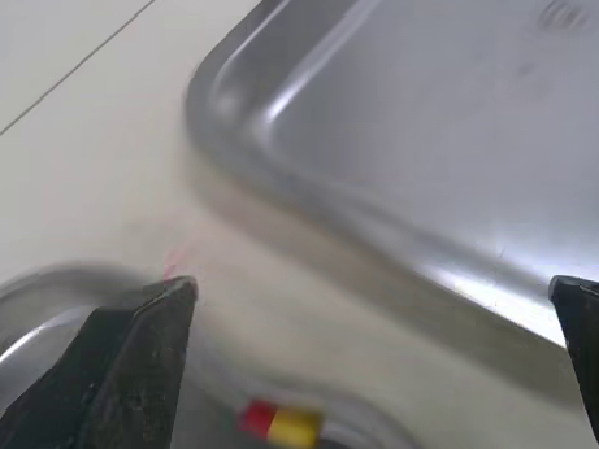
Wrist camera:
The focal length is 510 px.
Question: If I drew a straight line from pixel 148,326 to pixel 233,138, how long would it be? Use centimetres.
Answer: 14.2 centimetres

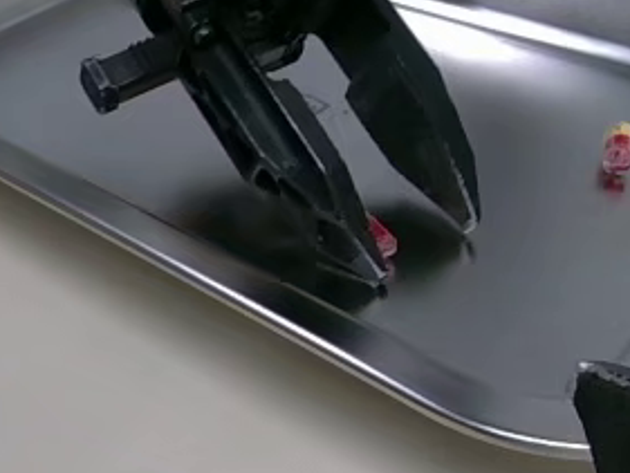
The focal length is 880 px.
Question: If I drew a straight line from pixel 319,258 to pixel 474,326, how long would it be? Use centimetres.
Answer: 4.3 centimetres

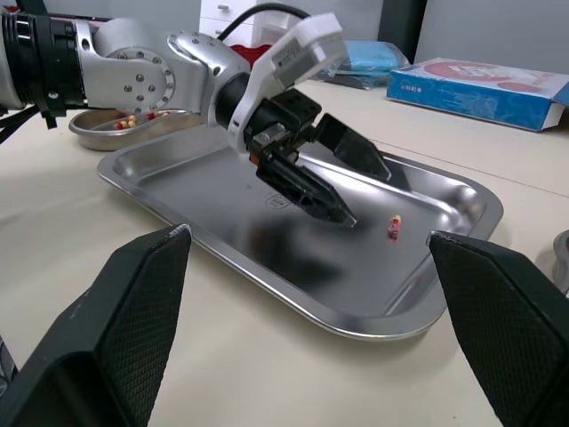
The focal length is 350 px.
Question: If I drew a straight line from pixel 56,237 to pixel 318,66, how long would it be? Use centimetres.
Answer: 22.4 centimetres

